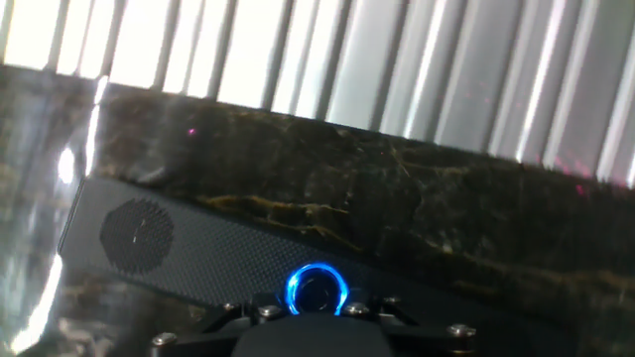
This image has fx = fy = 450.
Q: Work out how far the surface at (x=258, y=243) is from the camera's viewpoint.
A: Maybe 25.5 centimetres.
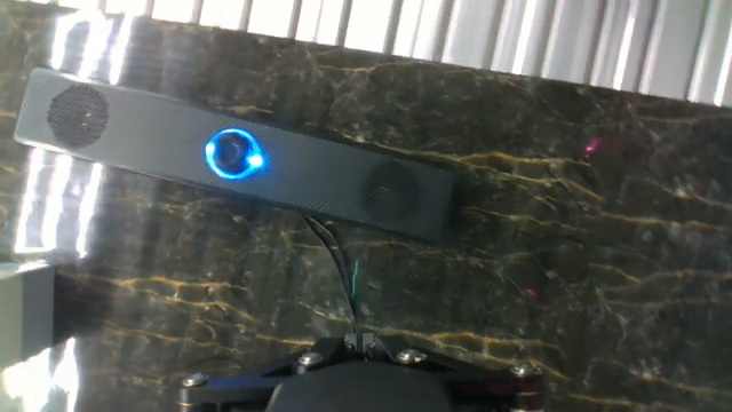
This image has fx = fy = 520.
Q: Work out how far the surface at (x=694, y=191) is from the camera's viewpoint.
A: Maybe 38.8 centimetres.
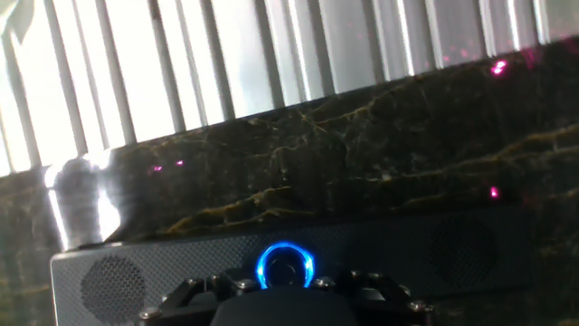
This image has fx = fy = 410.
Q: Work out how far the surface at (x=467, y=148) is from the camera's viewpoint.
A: Maybe 29.2 centimetres.
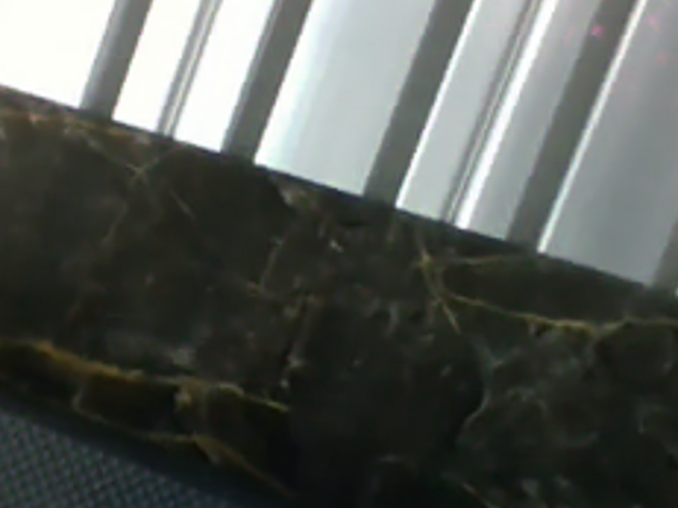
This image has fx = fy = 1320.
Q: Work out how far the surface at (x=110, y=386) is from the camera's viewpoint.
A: Maybe 33.7 centimetres.
